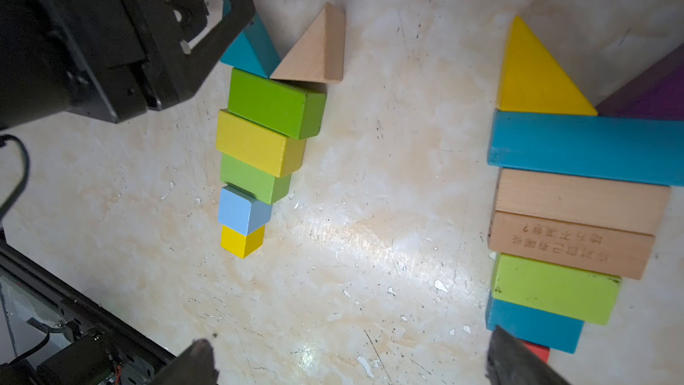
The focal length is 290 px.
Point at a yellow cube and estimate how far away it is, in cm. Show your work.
Location: (260, 147)
Endpoints: (217, 131), (301, 162)
Size in pixels = sqrt((301 - 217)^2 + (162 - 131)^2) = 90 px
Actual size: about 6.5 cm
Depth = focal length * actual size / size in pixels = 290 * 6.5 / 90 = 20.9 cm
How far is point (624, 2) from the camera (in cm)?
14.2
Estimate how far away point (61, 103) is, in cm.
12.6
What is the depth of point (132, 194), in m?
0.317
